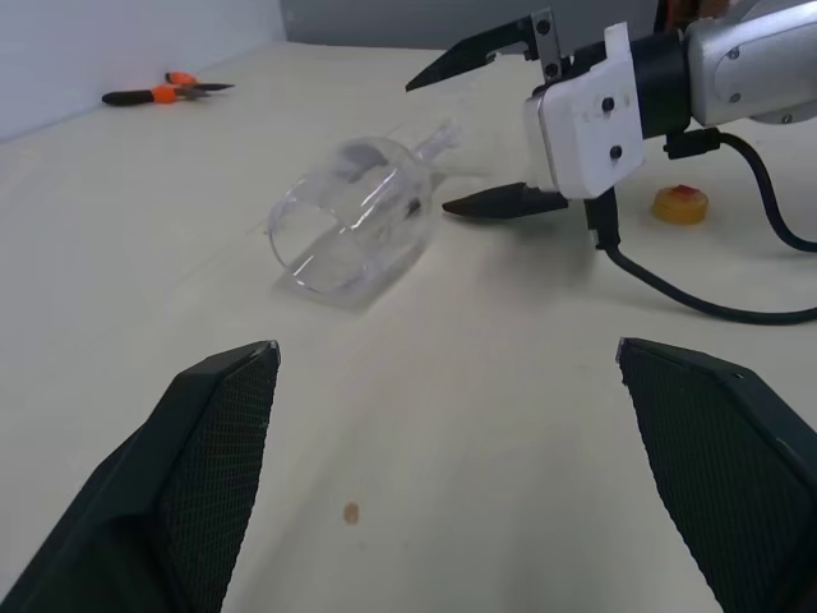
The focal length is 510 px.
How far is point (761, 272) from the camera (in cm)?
27.0
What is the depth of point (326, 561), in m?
0.170
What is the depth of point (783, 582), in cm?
6.1
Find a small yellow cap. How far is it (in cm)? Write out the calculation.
Position in the image: (678, 206)
Endpoints: (654, 204), (707, 204)
Size in the image = 707 - 654 = 53 px
Real size: about 3.1 cm
Depth = focal length * real size / size in the image = 510 * 3.1 / 53 = 29.8 cm
